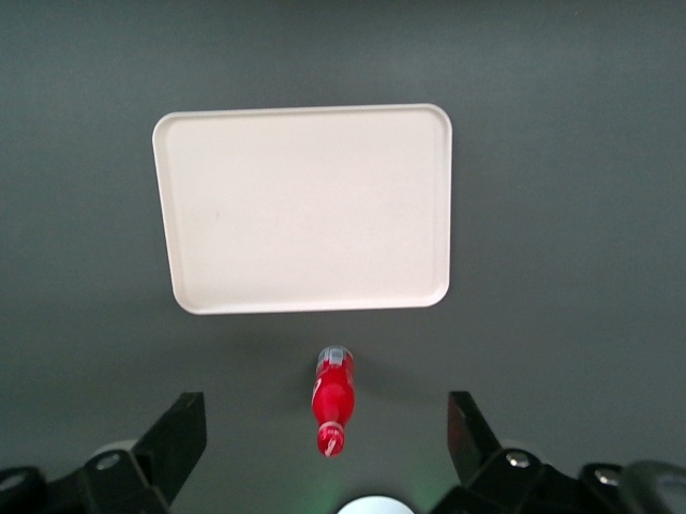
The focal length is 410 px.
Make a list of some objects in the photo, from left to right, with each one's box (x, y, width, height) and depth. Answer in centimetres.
- white rectangular tray: [153, 104, 298, 210]; 55.0 cm
- red bottle: [312, 346, 43, 111]; 49.3 cm

